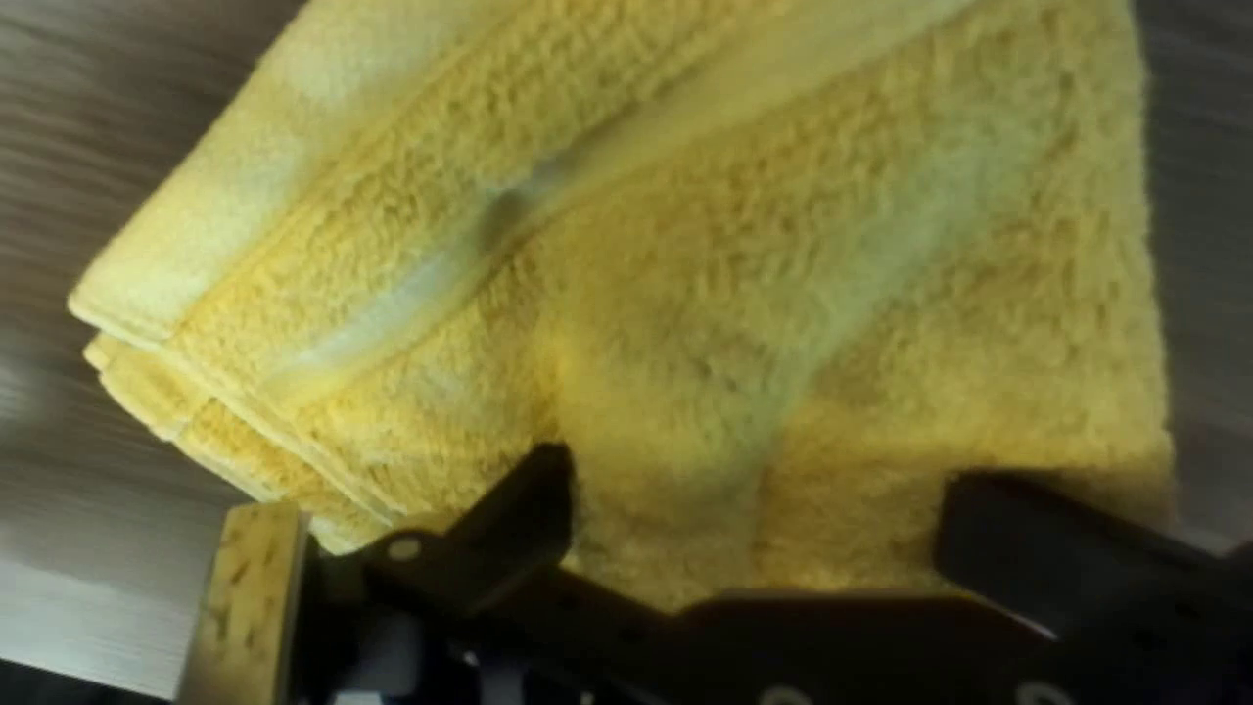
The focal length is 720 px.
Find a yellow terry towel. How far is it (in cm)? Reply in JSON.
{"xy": [716, 238], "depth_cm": 11.4}
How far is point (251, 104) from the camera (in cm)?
11.3
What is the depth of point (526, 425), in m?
0.139
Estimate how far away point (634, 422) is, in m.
0.130
